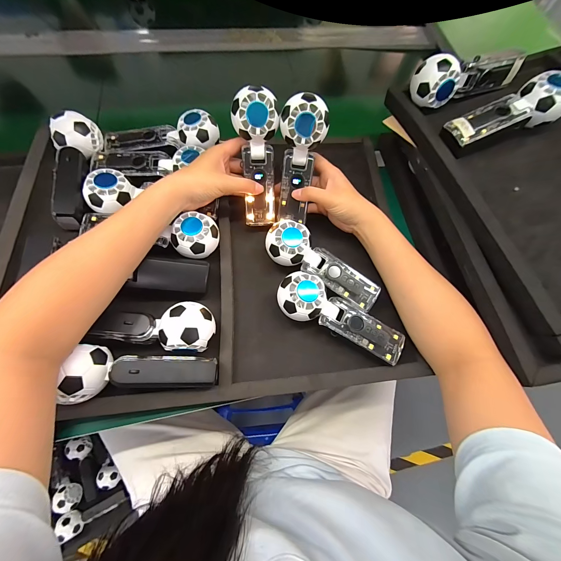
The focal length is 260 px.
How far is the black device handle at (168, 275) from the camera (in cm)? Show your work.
Opposite edges: (128, 281), (207, 287)
Actual span ≈ 10.4 cm
Span in the image = √((207 − 128)² + (287 − 281)²) = 79 px
Depth = focal length × actual span / span in the image = 260 × 10.4 / 79 = 34.2 cm
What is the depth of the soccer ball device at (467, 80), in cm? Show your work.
Opposite edges: (409, 92), (525, 55)
Actual span ≈ 18.4 cm
Span in the image = √((525 − 409)² + (92 − 55)²) = 122 px
Depth = focal length × actual span / span in the image = 260 × 18.4 / 122 = 39.2 cm
